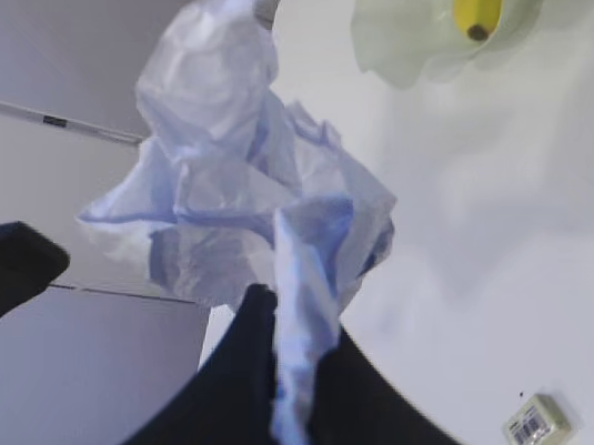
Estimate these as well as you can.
Estimate the distance from the camera to point (x=106, y=277). Measure in inches.
Answer: 51.7
Depth-wise, which is further back, point (x=454, y=325) or point (x=244, y=378)?
Answer: point (x=454, y=325)
What is the distance between the camera and point (x=447, y=212)? Measure in inches.
Answer: 16.5
how far apart point (x=136, y=365) and point (x=106, y=277)
Measure in inches.
Answer: 9.0
In terms of depth, which comes first from the camera: point (x=390, y=11) or point (x=181, y=315)?
Answer: point (x=390, y=11)
Work out how far point (x=136, y=365) is from the camera's viewpoint. Measure in inches.
Answer: 53.3
Distance between point (x=390, y=11) and point (x=454, y=325) please
Measure in inches.
Answer: 11.1
